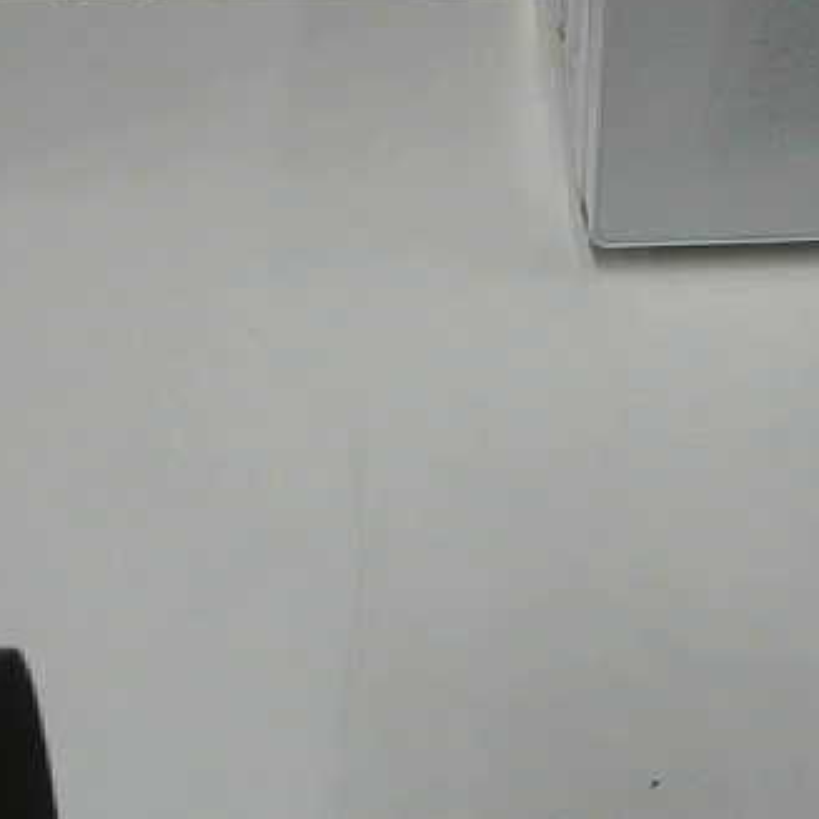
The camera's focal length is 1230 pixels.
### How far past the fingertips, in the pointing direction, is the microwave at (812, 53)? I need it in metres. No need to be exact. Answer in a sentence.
For the fingertips to be even with the microwave at (812, 53), the arm must advance 0.39 metres.

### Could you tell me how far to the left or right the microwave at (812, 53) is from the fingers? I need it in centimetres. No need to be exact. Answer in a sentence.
The sideways correction needed to align the end effector with the microwave at (812, 53) is 11 centimetres right.

